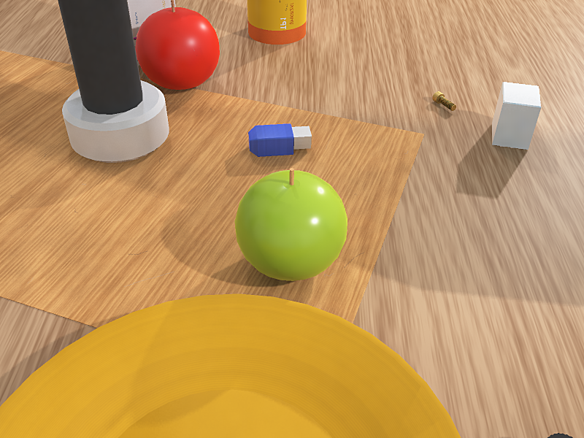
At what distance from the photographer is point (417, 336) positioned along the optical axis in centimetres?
34.4

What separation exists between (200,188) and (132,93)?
3.51 inches

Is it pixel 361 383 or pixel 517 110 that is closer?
pixel 361 383

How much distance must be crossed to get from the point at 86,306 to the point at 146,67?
247 millimetres

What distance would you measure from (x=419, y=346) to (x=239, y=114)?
0.270 meters

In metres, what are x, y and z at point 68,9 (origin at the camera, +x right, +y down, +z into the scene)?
(-0.148, -0.139, 0.407)

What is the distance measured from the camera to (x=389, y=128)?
510mm

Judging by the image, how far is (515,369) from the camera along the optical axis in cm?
32.8

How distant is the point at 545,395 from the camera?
316 mm

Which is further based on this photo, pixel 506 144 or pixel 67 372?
pixel 506 144

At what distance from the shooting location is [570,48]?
24.88 inches

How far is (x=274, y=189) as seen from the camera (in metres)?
0.345

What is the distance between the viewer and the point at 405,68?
0.593m

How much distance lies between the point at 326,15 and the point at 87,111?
0.337 m

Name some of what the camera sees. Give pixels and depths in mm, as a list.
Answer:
- plug [278,139]: 467 mm

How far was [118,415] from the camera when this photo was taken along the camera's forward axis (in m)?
0.297

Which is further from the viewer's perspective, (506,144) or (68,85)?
(68,85)

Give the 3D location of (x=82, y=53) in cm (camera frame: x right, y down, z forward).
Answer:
(-14.5, -11.5, 42.6)
